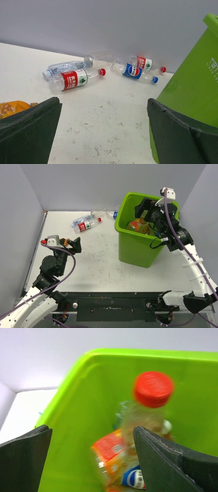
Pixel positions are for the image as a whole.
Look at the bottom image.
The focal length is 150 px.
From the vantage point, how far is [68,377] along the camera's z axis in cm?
26.4

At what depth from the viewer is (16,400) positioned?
0.837 metres

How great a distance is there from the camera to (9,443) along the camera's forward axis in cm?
8.5

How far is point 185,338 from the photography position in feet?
1.634

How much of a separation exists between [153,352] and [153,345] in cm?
32.4

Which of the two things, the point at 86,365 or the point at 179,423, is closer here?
the point at 86,365

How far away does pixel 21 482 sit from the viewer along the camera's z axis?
0.086 m

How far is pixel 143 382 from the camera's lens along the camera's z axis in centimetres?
19.3

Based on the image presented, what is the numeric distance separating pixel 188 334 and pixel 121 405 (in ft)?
1.124

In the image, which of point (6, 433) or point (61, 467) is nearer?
point (61, 467)

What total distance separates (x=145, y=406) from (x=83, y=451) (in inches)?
7.70

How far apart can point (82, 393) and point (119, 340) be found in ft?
1.072

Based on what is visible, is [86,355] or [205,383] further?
[86,355]

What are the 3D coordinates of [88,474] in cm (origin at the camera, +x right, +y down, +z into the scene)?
(-5.1, 15.8, 36.2)

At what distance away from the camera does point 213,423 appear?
0.940 feet

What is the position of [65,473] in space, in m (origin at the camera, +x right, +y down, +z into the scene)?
(-0.086, 0.127, 0.289)

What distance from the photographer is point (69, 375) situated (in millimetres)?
265
